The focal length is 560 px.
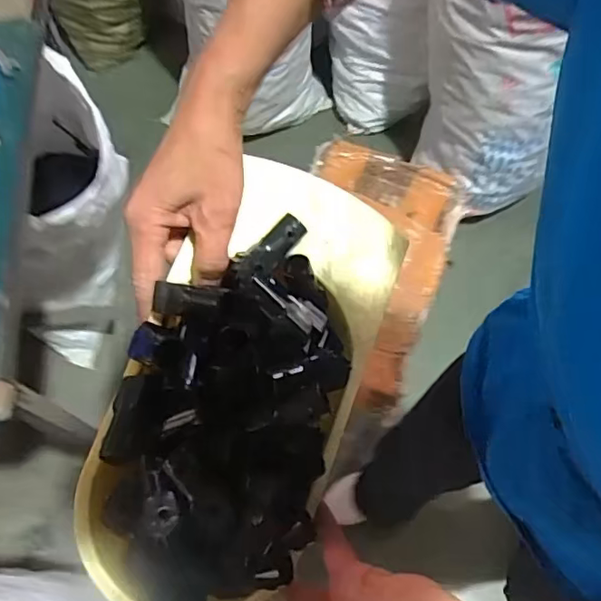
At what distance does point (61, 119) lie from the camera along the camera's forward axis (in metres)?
1.066

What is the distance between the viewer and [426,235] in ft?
2.751

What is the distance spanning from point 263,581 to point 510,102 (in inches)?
46.81

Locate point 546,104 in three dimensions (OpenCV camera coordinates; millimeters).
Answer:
(524, -417, 1212)

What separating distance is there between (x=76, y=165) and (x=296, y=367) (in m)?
1.054

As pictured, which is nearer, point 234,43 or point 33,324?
point 234,43

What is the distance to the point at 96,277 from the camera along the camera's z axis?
123.2 centimetres

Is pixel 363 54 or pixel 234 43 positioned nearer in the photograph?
pixel 234 43

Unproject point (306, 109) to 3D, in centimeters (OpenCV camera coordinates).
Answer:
(2.1, -64.7, 190.7)

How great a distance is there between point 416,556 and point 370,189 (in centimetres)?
91.2

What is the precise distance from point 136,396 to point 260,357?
0.073m

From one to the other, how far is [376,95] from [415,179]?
0.934 meters

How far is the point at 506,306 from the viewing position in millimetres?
524

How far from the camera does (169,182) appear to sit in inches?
12.61

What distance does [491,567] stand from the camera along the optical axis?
131.0cm

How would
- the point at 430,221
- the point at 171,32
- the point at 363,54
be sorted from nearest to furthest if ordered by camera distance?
the point at 430,221 < the point at 171,32 < the point at 363,54

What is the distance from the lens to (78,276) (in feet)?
4.004

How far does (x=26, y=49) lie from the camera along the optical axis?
74.1 centimetres

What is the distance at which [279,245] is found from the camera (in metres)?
0.348

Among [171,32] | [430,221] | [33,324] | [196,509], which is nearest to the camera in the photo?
[196,509]

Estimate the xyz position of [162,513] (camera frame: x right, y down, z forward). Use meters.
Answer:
(-0.076, 0.118, 0.303)

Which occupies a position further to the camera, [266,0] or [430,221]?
[430,221]

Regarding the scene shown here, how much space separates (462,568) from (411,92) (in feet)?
4.391
